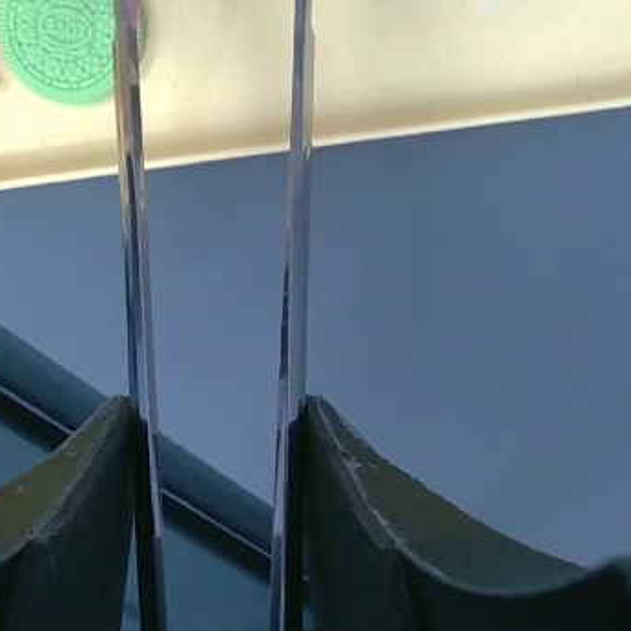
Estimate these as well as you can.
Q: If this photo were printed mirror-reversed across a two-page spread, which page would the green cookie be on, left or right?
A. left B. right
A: B
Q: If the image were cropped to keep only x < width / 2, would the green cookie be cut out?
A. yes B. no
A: B
